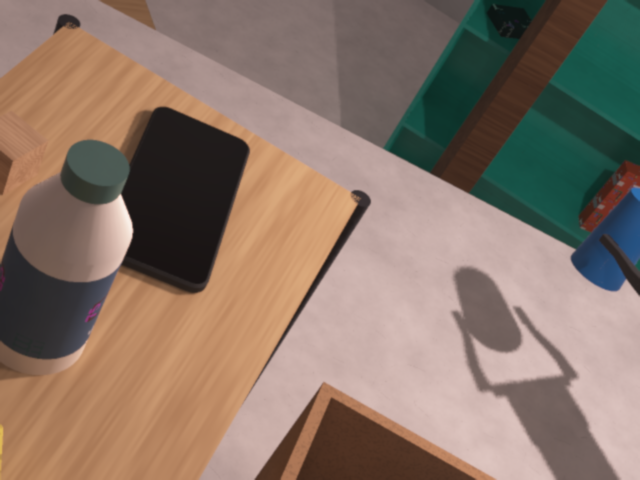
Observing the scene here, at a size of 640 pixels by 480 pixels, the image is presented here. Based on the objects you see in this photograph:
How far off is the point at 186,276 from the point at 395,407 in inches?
24.12

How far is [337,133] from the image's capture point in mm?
1525

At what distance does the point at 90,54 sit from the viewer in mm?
783

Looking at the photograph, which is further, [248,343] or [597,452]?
[597,452]

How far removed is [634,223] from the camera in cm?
119.8

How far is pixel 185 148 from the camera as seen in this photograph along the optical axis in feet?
2.447

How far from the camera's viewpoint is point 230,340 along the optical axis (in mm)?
662

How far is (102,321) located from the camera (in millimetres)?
633

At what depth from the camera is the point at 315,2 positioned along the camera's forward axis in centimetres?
305.4

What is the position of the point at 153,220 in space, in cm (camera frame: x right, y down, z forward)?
(-10.4, -1.2, 69.0)

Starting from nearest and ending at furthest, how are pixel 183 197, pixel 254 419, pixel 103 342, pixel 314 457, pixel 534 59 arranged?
pixel 103 342 < pixel 183 197 < pixel 314 457 < pixel 254 419 < pixel 534 59

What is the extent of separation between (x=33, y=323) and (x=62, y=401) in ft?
0.171

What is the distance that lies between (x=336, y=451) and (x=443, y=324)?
434mm

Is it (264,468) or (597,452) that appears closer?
(264,468)

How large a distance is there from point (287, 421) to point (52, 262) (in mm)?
666

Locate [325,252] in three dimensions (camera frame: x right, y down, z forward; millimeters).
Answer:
(4, 8, 746)

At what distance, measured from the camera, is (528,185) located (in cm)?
237.7
